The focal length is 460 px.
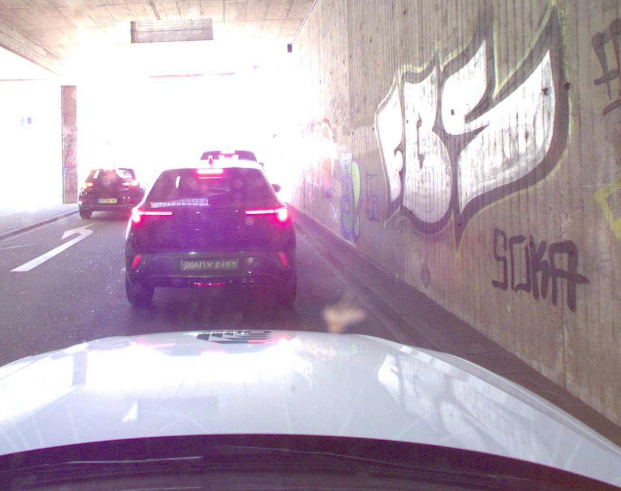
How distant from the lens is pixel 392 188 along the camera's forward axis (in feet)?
19.1

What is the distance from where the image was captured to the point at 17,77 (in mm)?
14670

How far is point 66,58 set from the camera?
12.2 m

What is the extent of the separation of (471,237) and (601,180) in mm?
1424

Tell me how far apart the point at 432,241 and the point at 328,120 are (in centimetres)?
465

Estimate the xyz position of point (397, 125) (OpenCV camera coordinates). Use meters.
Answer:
(0.99, -1.42, 5.46)

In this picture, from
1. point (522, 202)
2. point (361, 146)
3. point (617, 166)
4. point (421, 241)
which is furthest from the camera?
point (361, 146)

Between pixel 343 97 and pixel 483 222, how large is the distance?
431cm

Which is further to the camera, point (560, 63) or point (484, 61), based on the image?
point (484, 61)

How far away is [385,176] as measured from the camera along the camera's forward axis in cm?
604

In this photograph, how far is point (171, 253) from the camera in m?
4.47

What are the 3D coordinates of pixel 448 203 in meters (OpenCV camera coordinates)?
(1.22, -0.41, 4.47)

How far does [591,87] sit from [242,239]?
2923 millimetres

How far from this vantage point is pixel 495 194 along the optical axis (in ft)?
12.4

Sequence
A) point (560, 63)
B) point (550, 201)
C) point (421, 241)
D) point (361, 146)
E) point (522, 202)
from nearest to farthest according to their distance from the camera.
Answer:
point (560, 63) → point (550, 201) → point (522, 202) → point (421, 241) → point (361, 146)

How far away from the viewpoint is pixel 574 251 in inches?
121

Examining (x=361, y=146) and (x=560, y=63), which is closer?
(x=560, y=63)

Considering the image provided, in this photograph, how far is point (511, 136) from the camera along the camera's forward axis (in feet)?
11.5

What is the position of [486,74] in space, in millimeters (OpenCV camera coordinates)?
(1338, -1320, 3649)

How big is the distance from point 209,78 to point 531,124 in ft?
50.3

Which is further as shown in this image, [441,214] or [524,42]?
[441,214]

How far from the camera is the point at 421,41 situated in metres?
4.69

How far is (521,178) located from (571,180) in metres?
0.45
